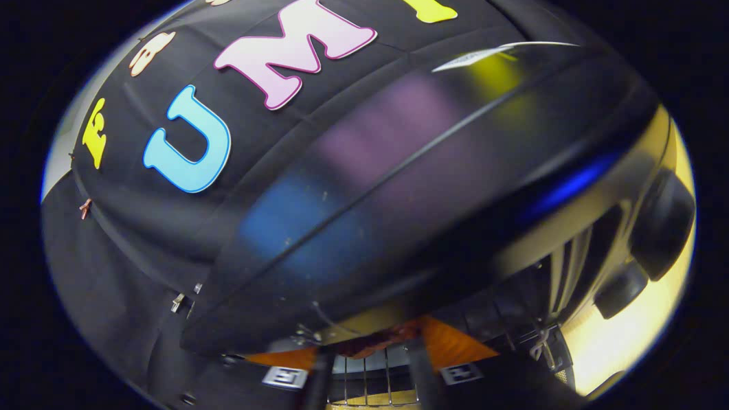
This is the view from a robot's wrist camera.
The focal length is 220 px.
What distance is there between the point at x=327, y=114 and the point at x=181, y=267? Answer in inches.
around 33.9 inches

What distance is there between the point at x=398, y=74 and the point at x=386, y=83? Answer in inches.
around 1.7 inches

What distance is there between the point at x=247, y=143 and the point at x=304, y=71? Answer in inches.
around 10.4 inches

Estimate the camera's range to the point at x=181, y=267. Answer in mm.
around 659 millimetres

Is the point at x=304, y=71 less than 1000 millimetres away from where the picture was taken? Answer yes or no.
yes

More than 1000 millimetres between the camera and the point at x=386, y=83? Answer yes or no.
no

